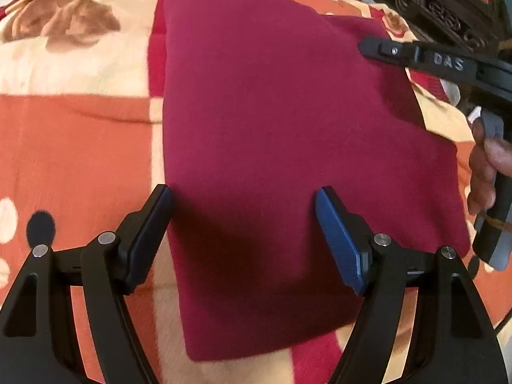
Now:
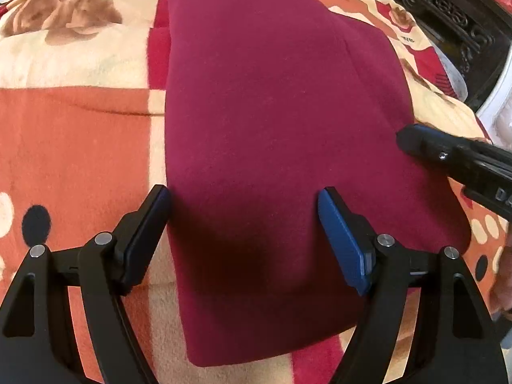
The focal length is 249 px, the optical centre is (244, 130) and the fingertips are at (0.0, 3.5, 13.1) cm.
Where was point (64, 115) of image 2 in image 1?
[66, 121]
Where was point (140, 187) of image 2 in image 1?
[143, 190]
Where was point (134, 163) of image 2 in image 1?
[136, 168]
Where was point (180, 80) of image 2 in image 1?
[178, 86]
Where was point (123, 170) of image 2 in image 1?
[125, 175]
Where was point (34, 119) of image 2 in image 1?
[37, 125]
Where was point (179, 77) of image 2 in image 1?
[177, 84]
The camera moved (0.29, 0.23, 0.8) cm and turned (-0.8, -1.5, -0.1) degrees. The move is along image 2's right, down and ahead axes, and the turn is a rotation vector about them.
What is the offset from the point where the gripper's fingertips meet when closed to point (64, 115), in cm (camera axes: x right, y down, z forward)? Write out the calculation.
Same point in image 1: (66, 121)
Lens distortion: too large to triangulate
Estimated depth ≈ 15.5 cm
Right of the camera ≈ -13.9 cm
Down from the camera ≈ -1.1 cm
From the fingertips = (right, down, depth) - fingertips = (-13.9, -1.1, 15.5) - (0.0, 3.5, 13.1) = (-13.9, -4.6, 2.4) cm
Would closing now pinch that exact spot? no
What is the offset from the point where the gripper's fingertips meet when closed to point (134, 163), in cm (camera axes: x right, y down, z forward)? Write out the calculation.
Same point in image 1: (136, 168)
Lens distortion: too large to triangulate
Estimated depth ≈ 15.2 cm
Right of the camera ≈ -7.3 cm
Down from the camera ≈ 2.2 cm
From the fingertips = (right, down, depth) - fingertips = (-7.3, 2.2, 15.2) - (0.0, 3.5, 13.1) = (-7.3, -1.3, 2.1) cm
Would closing now pinch that exact spot? no
